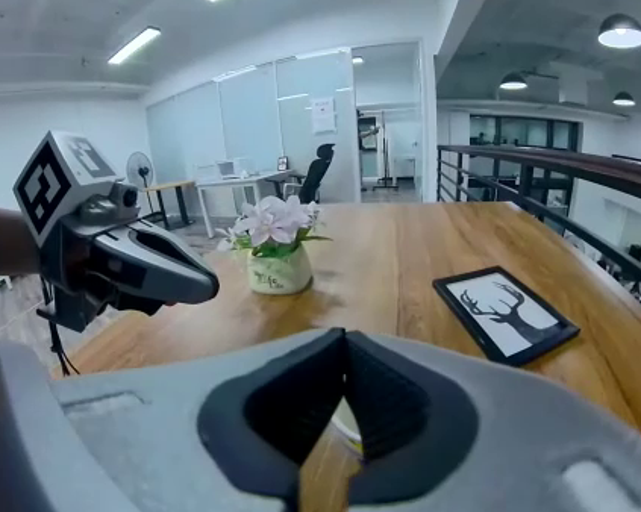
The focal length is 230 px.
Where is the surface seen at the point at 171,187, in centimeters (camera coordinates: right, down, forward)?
(-250.2, -106.8, 338.7)

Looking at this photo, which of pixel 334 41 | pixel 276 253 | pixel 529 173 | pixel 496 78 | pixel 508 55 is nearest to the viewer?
pixel 276 253

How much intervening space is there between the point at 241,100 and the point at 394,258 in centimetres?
383.1

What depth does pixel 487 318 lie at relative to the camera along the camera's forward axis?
0.293 metres

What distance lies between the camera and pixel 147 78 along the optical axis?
3.372m

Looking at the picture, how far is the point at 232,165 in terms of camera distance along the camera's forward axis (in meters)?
2.815

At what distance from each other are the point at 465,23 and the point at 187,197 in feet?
16.296

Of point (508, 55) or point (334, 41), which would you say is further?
point (508, 55)

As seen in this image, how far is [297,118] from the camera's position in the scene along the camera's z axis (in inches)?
116.32

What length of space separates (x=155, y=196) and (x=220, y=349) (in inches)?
214.06

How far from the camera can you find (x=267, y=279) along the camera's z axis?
1.430 feet

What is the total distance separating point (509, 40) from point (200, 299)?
5.589 m

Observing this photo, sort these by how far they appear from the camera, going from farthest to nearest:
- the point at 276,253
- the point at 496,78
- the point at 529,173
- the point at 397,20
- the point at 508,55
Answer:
the point at 496,78 > the point at 508,55 > the point at 397,20 > the point at 529,173 > the point at 276,253

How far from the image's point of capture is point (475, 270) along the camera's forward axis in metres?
0.414

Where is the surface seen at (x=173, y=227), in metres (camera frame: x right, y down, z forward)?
(-2.681, -0.436, 3.821)

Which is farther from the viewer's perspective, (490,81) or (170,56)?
(490,81)

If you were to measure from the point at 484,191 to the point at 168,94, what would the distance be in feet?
22.175

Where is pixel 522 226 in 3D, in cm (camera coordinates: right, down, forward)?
(60.7, -6.9, 54.3)

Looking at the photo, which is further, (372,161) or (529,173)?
(372,161)

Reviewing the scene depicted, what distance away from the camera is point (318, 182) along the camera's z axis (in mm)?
2652

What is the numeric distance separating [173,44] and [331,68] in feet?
10.757

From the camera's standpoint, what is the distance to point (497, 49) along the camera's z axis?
8.834 feet

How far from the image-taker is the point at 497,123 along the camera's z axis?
4008 millimetres
